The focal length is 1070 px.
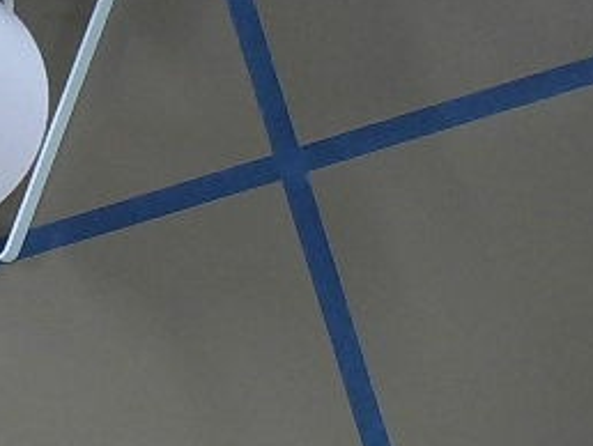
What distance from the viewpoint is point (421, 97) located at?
404mm

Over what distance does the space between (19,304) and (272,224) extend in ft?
0.33

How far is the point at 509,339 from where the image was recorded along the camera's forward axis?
1.290 ft

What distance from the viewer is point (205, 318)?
0.40 m

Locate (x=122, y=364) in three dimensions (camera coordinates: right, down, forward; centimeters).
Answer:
(-6.5, 5.3, 39.4)

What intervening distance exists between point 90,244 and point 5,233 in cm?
3.2

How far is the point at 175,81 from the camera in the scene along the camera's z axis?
0.41 m

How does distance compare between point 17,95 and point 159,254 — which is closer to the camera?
point 17,95

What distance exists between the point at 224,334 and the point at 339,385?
47mm

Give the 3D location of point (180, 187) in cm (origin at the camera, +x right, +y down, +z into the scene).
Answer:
(-4.3, -1.3, 40.2)

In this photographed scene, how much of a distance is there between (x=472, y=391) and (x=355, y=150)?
0.10 m

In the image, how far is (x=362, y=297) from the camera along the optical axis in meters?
0.40

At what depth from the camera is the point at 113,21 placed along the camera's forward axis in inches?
16.12

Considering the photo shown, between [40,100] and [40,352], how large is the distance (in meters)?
0.12

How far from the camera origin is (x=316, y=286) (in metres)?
0.40

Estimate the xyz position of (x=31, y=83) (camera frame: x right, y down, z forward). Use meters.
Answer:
(-0.075, -0.039, 0.308)

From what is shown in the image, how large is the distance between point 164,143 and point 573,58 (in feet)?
0.51

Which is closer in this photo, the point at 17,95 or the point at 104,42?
the point at 17,95

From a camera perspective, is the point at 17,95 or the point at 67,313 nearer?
the point at 17,95

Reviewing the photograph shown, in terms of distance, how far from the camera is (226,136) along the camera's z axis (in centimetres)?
40.4

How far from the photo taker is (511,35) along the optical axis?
0.41 metres
